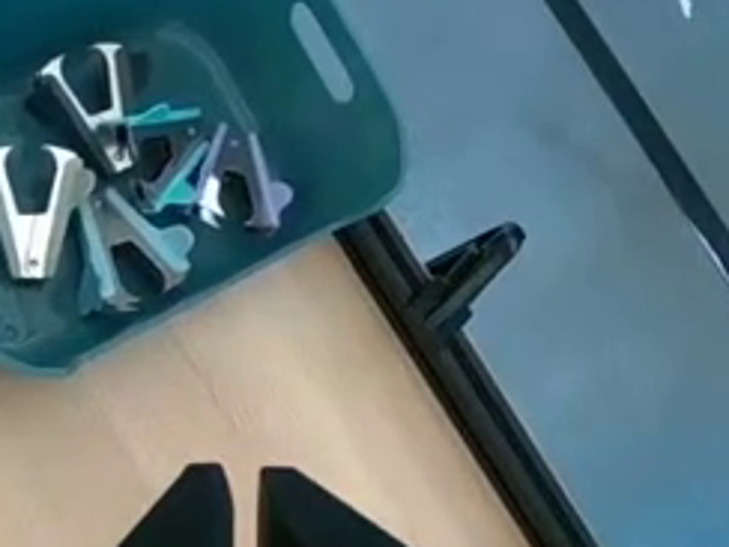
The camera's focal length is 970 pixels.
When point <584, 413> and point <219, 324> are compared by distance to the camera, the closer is point <219, 324>.
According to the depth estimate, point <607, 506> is 5.4 ft from the camera.
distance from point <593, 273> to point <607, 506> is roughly 1.3 ft
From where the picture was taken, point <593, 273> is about 5.8 ft away.
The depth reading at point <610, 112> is 6.2 ft.
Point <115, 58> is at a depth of 1.4 ft.
